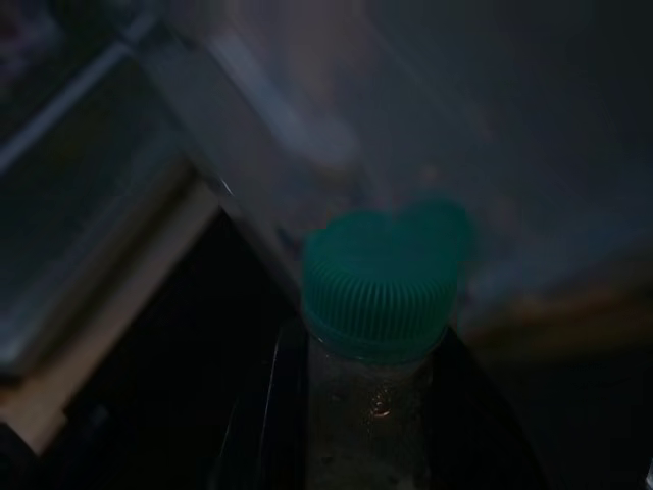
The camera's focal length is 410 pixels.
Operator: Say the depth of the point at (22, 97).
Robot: 46.6 centimetres
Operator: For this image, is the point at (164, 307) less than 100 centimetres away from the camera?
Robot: yes
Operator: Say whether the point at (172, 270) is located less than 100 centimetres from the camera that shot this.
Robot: yes
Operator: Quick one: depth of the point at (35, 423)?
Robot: 61.1 centimetres
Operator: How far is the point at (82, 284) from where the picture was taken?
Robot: 64.0 centimetres
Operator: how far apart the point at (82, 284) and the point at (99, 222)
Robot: 10.1 centimetres
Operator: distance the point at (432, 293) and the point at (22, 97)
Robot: 56.4 centimetres
